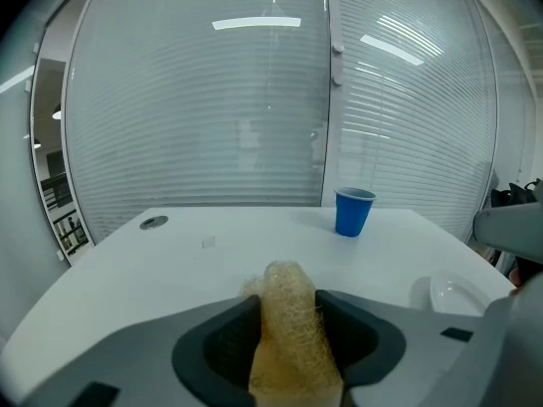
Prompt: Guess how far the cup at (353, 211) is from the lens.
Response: About 22.8cm

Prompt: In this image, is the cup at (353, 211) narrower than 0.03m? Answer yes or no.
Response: No

